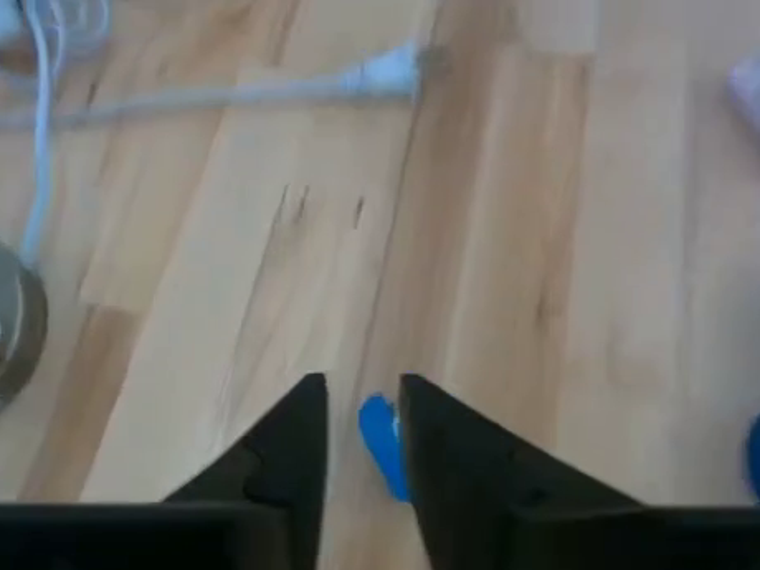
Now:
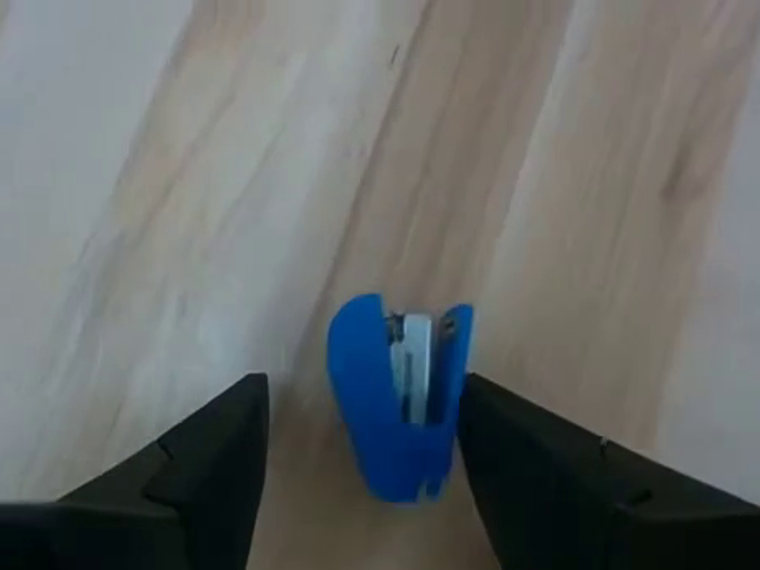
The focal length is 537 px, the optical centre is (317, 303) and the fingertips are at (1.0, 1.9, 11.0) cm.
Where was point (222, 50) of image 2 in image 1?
[285, 264]
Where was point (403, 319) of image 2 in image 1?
[396, 403]
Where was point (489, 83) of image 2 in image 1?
[432, 263]
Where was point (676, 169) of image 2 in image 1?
[541, 298]
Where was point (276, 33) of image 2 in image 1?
[313, 252]
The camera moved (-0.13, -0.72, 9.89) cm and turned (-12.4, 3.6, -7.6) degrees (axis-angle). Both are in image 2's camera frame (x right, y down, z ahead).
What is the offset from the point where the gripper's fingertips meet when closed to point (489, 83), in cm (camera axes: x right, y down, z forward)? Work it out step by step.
Same point in image 1: (432, 263)
Lens distortion: small
Corrected for the turn = (432, 263) rotated by (12.4, -3.6, 7.6) degrees = (413, 158)
Parallax in x = 413 - 489 = -76 px
Pixels from centre = 413 - 317 = 96 px
Depth = (focal length * move right - pixels from centre * move ahead) / parallax = (537 * (-0.13) - 96 * 9.89) / (-76) = (-69.81 - 949.44) / (-76) = -1019.25 / (-76) = 13.4 cm
Right of the camera = (x - centre x) * depth / focal length = (489 - 317) * 13.4 / 537 = 4.3 cm
Down from the camera = (y - centre y) * depth / focal length = (83 - 303) * 13.4 / 537 = -5.5 cm
From the fingertips = (right, down, depth) - fingertips = (4.3, -5.5, 13.4) - (1.0, 1.9, 11.0) = (3.3, -7.4, 2.4) cm
Between the fingers? no
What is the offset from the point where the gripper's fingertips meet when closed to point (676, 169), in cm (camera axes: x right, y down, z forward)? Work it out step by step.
Same point in image 1: (541, 298)
Lens distortion: small
Corrected for the turn = (541, 298) rotated by (12.4, -3.6, 7.6) degrees = (513, 209)
Parallax in x = 513 - 676 = -163 px
Pixels from centre = 513 - 317 = 196 px
Depth = (focal length * move right - pixels from centre * move ahead) / parallax = (537 * (-0.13) - 196 * 9.89) / (-163) = (-69.81 - 1938.44) / (-163) = -2008.25 / (-163) = 12.3 cm
Right of the camera = (x - centre x) * depth / focal length = (676 - 317) * 12.3 / 537 = 8.2 cm
Down from the camera = (y - centre y) * depth / focal length = (169 - 303) * 12.3 / 537 = -3.1 cm
From the fingertips = (right, down, depth) - fingertips = (8.2, -3.1, 12.3) - (1.0, 1.9, 11.0) = (7.2, -5.0, 1.3) cm
Between the fingers? no
